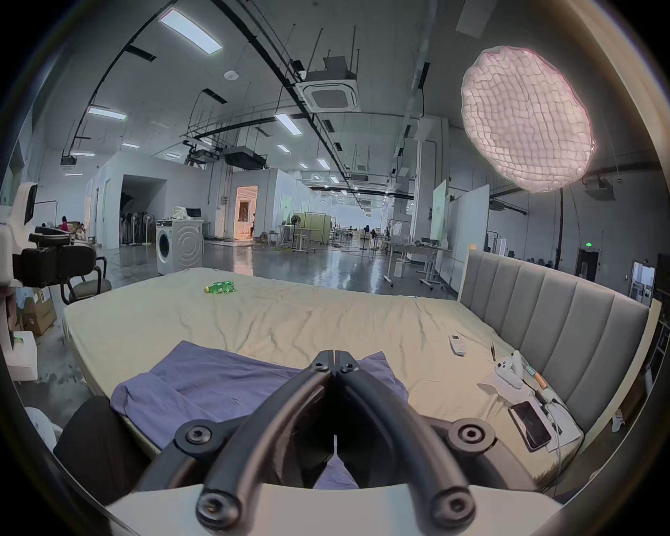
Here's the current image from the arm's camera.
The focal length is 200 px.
**Question:** Can you tell how far pixel (x=201, y=142) is from the camera? In feet, please. Round it. Leave out the unit.
**Answer:** 16

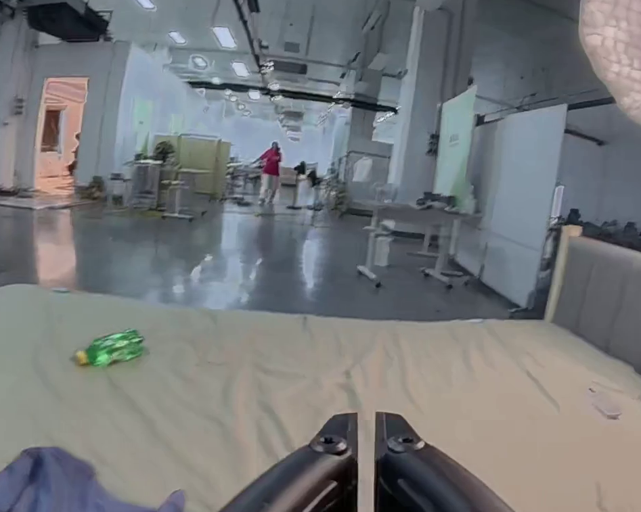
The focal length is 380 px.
**Question:** Can you tell how far pixel (x=84, y=244) is from the camera? In feet, please. Round it. Leave out the unit.
**Answer:** 12

